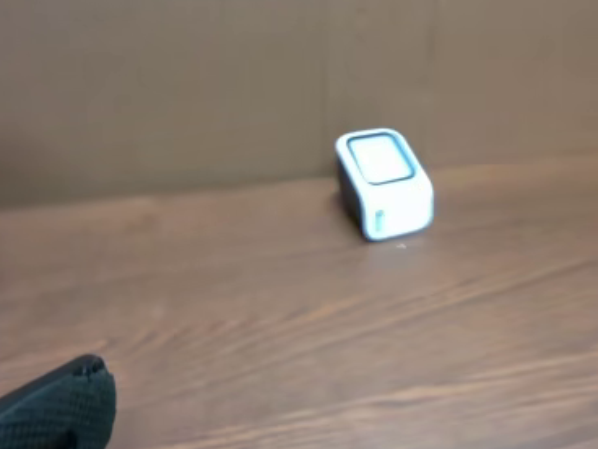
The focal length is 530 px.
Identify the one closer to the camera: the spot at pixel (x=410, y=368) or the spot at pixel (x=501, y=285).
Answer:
The nearer one is the spot at pixel (x=410, y=368).
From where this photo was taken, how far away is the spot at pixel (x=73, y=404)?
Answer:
9.2 cm.
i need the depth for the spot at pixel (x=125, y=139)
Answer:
70.2 cm or so.
